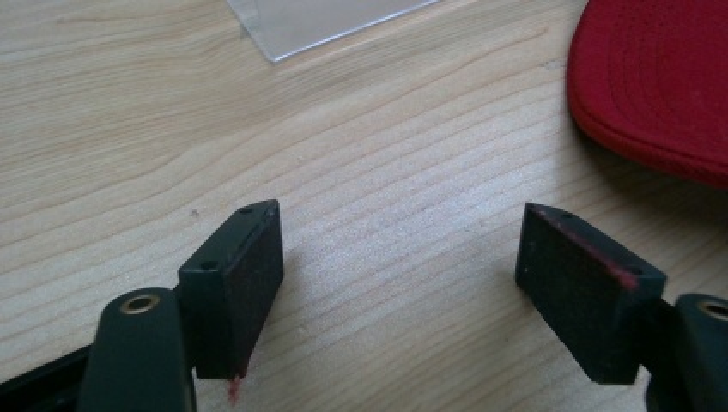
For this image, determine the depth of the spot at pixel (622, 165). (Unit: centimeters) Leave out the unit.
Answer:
18.6
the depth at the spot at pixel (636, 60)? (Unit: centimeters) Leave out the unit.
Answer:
19.8
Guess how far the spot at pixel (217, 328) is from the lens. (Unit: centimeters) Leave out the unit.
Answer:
7.4
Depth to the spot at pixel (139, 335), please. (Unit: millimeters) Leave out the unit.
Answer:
60
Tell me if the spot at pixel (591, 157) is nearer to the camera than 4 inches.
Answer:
Nope.
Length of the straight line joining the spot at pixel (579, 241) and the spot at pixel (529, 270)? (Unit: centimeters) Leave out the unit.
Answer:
3.4
